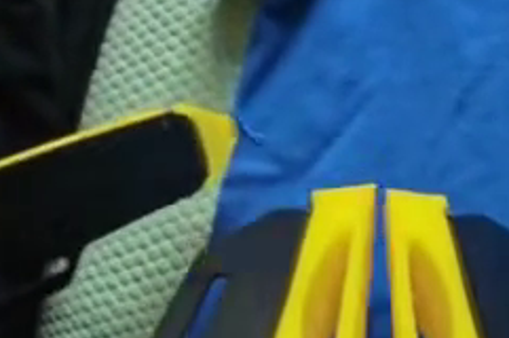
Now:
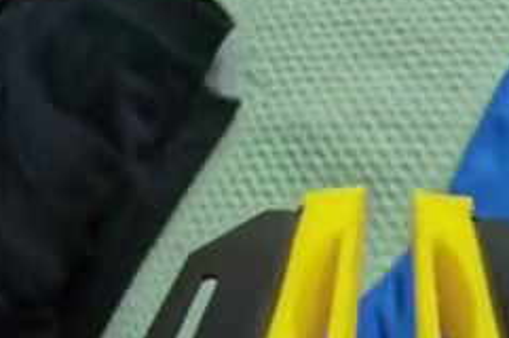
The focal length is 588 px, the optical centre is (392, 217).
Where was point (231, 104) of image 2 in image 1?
out of view
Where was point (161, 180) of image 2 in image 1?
out of view
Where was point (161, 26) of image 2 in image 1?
out of view
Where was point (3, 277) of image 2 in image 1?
out of view
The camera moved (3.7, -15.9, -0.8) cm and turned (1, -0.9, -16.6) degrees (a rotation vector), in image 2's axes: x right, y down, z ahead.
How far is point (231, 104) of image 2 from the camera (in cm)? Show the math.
Match in image 1: out of view, so can't triangulate
Depth ≈ 26.2 cm
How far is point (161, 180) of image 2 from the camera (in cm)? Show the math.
Match in image 1: out of view, so can't triangulate
Depth ≈ 25.2 cm
